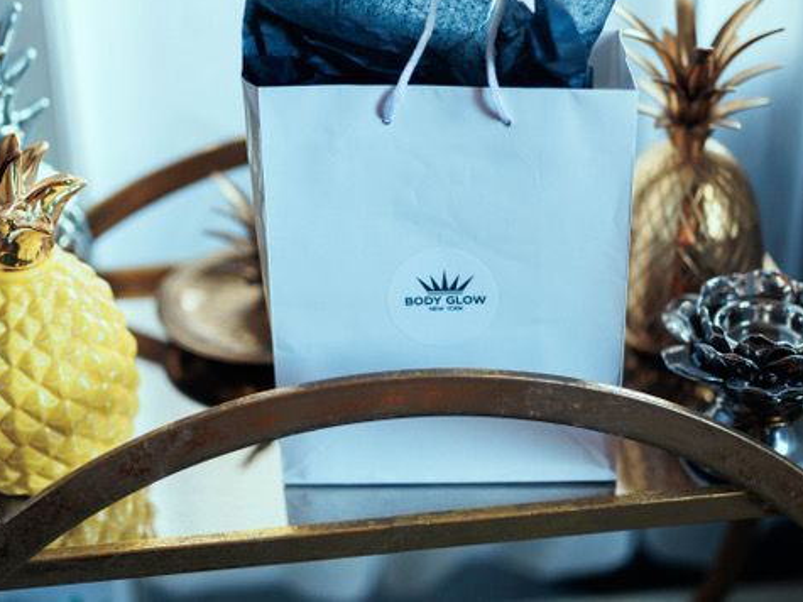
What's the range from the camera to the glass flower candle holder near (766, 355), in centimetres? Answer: 104.4 centimetres
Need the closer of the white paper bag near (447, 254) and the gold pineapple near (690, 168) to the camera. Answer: The white paper bag
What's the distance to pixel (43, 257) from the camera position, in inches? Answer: 41.3 inches
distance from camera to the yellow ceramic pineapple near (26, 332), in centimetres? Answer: 103.1 centimetres
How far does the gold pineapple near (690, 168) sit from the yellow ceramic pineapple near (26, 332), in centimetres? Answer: 42.7 centimetres
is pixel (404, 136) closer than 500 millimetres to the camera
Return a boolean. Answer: False
